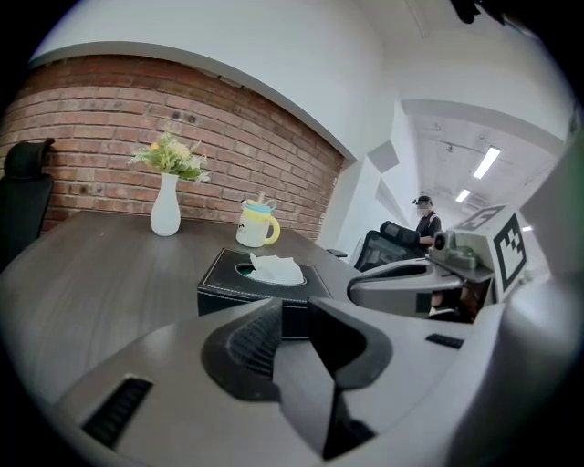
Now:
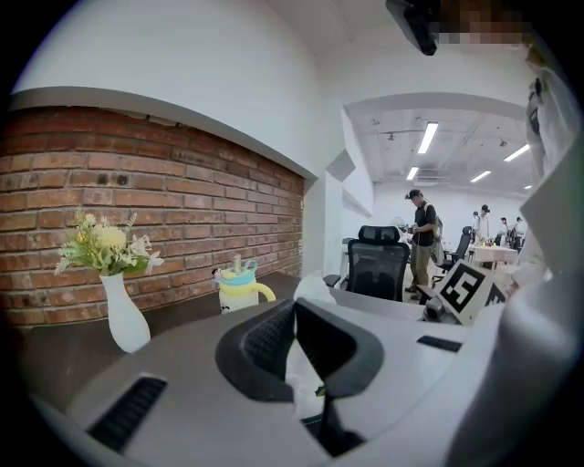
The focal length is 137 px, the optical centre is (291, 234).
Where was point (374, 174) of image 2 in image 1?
[424, 184]
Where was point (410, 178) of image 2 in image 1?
[459, 200]
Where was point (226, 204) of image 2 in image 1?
[267, 158]
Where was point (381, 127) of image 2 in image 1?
[442, 135]
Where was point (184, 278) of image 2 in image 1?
[218, 204]
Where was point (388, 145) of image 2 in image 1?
[445, 157]
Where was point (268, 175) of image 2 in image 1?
[310, 145]
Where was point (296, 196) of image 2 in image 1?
[331, 171]
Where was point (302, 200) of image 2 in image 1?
[336, 177]
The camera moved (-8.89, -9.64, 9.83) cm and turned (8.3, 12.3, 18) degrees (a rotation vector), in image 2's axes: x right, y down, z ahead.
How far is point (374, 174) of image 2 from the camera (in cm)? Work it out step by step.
Match in image 1: (424, 184)
Lens distortion: too large to triangulate
Depth ≈ 444.3 cm
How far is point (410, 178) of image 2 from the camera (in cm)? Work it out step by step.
Match in image 1: (459, 200)
Lens distortion: too large to triangulate
Depth ≈ 389.2 cm
